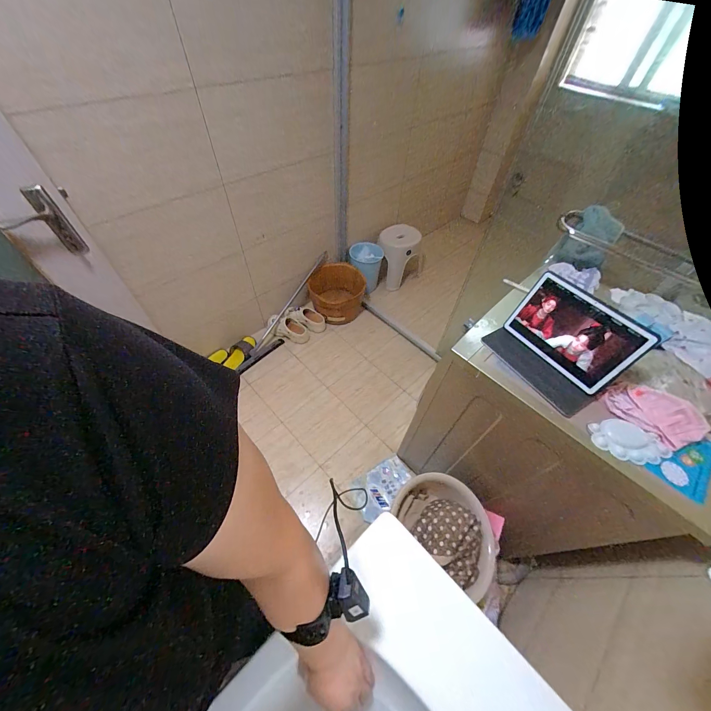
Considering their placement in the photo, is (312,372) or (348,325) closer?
(312,372)

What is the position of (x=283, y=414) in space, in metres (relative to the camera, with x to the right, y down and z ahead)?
(-0.382, 0.315, 1.590)

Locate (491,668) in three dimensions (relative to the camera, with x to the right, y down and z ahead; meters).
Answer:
(0.199, 0.457, 0.438)

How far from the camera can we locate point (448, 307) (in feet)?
6.884

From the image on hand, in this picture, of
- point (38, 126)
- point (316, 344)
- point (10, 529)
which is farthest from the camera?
point (316, 344)

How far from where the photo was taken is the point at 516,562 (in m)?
1.189

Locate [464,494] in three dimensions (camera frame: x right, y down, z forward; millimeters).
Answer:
(354, 453, 977)

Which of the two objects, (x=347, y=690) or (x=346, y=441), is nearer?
(x=347, y=690)

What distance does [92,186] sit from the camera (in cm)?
114.8

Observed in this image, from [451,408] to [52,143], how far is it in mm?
1635

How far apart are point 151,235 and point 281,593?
61.78 inches

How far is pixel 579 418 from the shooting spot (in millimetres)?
666

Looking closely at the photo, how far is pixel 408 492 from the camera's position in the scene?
97.8cm

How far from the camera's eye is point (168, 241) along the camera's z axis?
1431mm

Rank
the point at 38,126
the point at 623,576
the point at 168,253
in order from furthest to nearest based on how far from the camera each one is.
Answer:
1. the point at 168,253
2. the point at 38,126
3. the point at 623,576

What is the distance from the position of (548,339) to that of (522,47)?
7.495 feet

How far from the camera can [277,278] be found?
1.865 metres

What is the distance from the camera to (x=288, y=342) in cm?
186.4

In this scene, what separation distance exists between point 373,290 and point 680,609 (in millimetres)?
1936

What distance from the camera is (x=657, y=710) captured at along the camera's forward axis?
501 mm

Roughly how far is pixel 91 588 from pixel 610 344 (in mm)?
885

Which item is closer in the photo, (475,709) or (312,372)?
(475,709)

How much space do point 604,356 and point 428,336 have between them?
1.310 m
